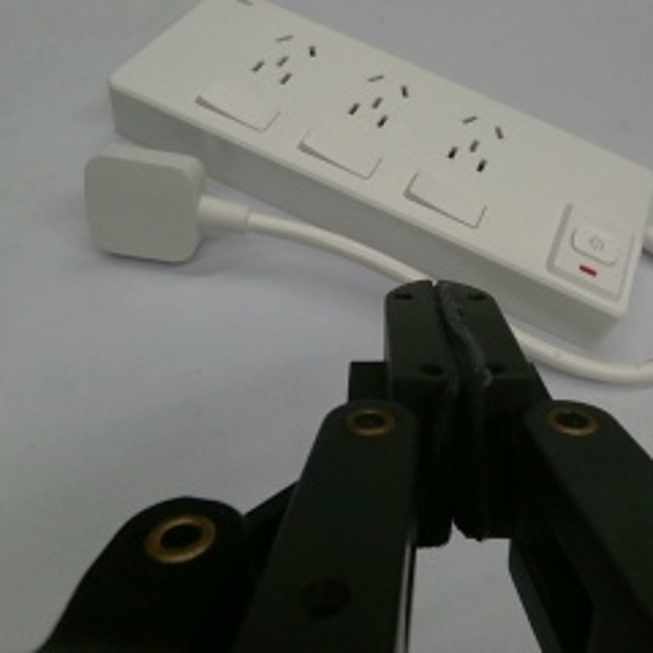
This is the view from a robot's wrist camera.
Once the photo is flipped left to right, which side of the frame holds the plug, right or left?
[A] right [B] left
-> A
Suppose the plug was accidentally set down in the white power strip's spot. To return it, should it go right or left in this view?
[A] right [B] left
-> B
